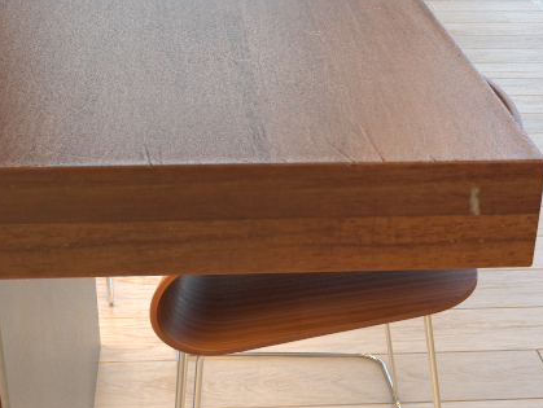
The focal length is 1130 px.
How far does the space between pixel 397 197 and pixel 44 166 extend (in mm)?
211

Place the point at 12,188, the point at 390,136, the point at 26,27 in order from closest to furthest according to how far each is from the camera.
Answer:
the point at 12,188 < the point at 390,136 < the point at 26,27

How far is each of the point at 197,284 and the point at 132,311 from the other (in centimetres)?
117

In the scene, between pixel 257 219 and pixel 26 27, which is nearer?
pixel 257 219

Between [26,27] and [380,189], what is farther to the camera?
[26,27]

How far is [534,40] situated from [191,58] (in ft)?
12.0

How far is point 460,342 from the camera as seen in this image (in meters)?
2.28

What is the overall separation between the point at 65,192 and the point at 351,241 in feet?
0.58

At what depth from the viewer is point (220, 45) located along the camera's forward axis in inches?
35.6

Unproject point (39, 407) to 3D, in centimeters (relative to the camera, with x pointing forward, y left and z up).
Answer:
(134, 28, -24)

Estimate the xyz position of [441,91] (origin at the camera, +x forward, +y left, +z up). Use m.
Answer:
(0.81, -0.12, 0.08)

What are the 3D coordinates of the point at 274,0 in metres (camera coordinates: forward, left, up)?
(1.04, 0.00, 0.18)

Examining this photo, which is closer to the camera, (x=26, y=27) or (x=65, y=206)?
(x=65, y=206)

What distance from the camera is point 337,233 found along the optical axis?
699 mm

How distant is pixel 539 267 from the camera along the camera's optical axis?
8.53 ft

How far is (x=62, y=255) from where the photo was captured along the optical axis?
691 millimetres

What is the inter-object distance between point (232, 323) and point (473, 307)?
1327mm

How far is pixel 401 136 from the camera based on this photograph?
2.38 feet

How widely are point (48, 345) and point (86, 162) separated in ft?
2.67

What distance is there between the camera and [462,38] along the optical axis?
4352 mm

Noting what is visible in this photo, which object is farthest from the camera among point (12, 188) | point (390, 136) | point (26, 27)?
point (26, 27)

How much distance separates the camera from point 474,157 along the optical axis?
69 centimetres

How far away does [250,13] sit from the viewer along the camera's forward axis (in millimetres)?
995
